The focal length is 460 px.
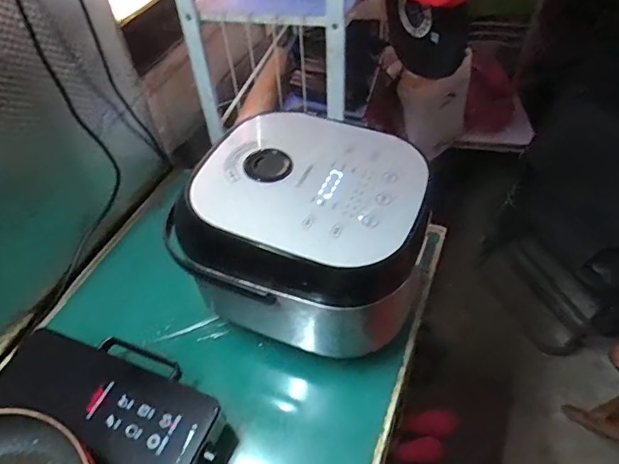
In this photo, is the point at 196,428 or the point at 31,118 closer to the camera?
the point at 196,428

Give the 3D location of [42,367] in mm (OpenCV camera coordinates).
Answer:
(-365, 185, 629)

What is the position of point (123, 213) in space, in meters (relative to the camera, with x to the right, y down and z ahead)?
(-0.355, -0.035, 0.879)

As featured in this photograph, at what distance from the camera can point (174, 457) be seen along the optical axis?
0.54 m

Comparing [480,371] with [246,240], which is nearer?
[246,240]

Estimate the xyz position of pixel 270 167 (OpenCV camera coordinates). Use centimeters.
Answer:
(-5.1, -8.4, 59.2)

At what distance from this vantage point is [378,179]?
584 millimetres

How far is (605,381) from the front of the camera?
150.6cm

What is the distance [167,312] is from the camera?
75.7cm

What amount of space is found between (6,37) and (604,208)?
5.805ft

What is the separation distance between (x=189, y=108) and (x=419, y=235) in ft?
2.25

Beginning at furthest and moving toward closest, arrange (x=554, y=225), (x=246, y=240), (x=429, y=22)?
(x=554, y=225) → (x=429, y=22) → (x=246, y=240)

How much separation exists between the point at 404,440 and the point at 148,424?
3.627 feet

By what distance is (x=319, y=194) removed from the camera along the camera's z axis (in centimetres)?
56.7

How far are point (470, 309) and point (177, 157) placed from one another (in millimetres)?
1326

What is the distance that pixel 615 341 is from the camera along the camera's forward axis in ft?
5.03

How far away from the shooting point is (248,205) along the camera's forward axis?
1.815 ft

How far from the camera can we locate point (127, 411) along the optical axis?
58.0 centimetres

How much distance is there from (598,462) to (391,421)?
4.361 feet

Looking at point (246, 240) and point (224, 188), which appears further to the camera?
point (224, 188)

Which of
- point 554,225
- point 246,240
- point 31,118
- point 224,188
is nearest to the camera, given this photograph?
point 246,240

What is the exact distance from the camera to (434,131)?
1727 mm

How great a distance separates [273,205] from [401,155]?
0.19 m
